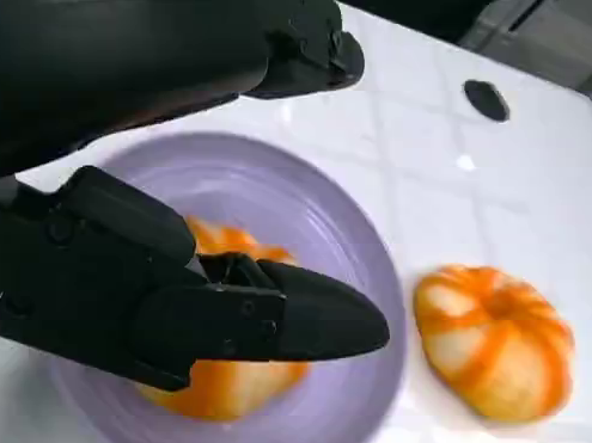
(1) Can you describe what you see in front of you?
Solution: My black gripper reaches in from the left over a round purple plate on a white surface. A rounded orange-and-cream item sits on the plate, partly hidden by the gripper, and a similar one lies on the surface to the right. A small black oval is visible near the upper right.
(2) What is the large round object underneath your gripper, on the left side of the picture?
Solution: A purple plate
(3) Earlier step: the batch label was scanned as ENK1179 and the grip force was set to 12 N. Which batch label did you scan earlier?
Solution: ENK1179
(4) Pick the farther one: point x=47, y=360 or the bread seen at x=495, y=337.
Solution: the bread seen at x=495, y=337
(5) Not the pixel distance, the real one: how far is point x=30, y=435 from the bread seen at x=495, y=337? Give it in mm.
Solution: approximately 245 mm
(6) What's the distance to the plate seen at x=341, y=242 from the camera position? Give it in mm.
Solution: approximately 304 mm
